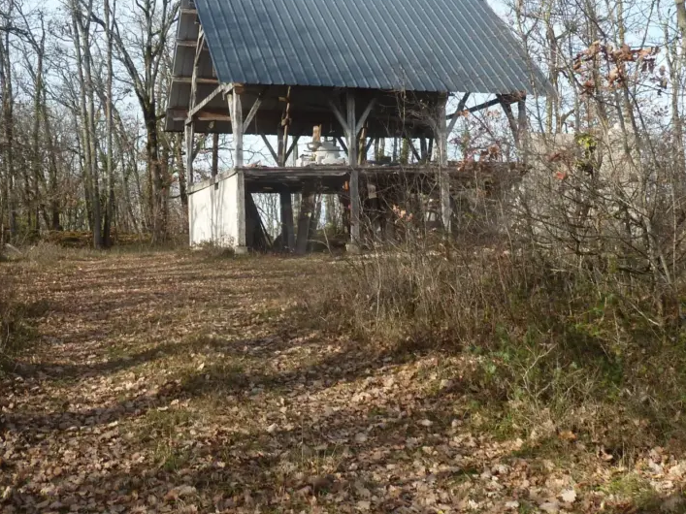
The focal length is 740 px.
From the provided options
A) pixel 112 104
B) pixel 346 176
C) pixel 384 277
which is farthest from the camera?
pixel 112 104

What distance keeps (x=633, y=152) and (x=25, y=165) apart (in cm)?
752

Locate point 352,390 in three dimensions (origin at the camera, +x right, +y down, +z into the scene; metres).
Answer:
(0.09, 1.26, 7.12)

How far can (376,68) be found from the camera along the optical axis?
676 inches

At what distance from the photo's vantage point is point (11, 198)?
2098 centimetres

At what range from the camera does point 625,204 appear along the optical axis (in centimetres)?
672

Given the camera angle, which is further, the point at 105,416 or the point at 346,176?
the point at 346,176

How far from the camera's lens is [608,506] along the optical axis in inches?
187

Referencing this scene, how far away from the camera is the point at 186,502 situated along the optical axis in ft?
16.1

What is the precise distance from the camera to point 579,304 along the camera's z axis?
24.6 feet

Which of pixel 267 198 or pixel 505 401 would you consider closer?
pixel 505 401

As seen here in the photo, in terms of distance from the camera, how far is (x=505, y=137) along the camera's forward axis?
8.54m

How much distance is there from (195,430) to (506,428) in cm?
249

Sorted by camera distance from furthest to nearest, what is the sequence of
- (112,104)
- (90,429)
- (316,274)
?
(112,104), (316,274), (90,429)

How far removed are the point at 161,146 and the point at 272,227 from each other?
5.96 m

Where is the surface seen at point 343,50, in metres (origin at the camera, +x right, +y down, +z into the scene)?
(0.02, -4.96, 17.49)

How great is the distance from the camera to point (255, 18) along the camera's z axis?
17.8m

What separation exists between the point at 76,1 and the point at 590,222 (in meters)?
26.5

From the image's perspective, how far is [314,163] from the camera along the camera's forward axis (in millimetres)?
17940

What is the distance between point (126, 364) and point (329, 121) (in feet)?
46.9

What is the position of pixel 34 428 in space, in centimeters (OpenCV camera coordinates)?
(-256, 141, 611)

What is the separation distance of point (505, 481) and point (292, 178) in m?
13.9
